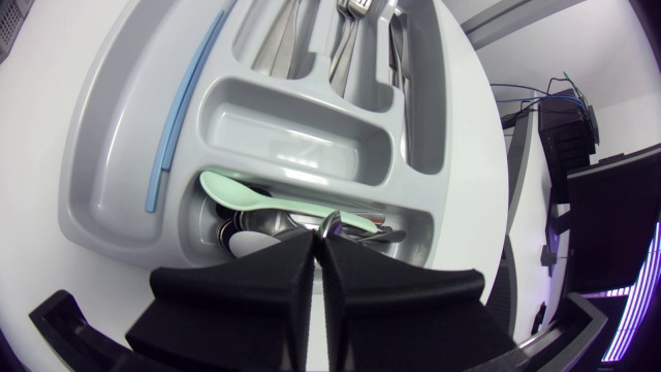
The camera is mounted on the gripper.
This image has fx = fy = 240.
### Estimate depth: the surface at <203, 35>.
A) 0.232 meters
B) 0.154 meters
B) 0.154 meters

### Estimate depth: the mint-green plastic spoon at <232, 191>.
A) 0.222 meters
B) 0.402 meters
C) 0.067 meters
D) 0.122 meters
D) 0.122 meters

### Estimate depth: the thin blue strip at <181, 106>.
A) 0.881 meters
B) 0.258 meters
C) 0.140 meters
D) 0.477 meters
C) 0.140 meters

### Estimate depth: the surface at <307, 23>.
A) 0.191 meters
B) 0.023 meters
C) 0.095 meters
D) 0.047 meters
A) 0.191 meters

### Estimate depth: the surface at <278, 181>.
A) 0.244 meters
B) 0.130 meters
B) 0.130 meters

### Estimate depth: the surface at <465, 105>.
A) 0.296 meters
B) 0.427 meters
A) 0.296 meters

